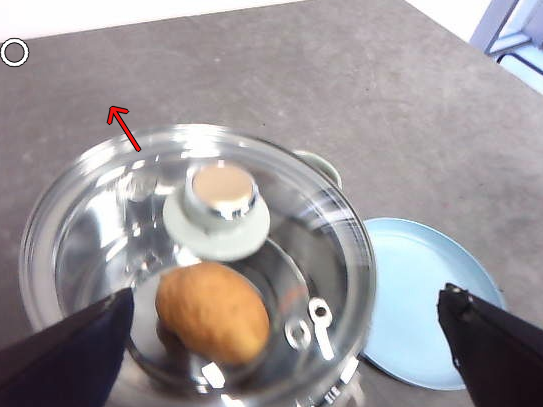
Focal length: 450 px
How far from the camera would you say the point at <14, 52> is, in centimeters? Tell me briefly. Depth: 64.9 centimeters.
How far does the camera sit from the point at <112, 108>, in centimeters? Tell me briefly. Roughly 60.8 centimeters.
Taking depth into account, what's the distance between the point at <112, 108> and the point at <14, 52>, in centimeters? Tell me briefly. I'd say 17.5 centimeters.
